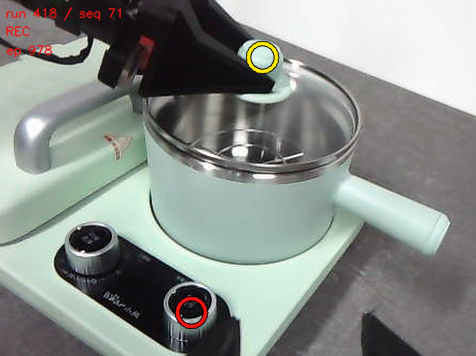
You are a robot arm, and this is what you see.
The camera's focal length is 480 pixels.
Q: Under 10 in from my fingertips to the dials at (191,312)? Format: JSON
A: {"answer": true}
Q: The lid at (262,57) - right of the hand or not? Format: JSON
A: {"answer": false}
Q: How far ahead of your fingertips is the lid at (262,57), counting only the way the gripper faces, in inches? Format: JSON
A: {"answer_in": 9.1}
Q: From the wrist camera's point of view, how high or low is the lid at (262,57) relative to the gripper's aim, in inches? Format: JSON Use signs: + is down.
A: {"down_in": -2.1}
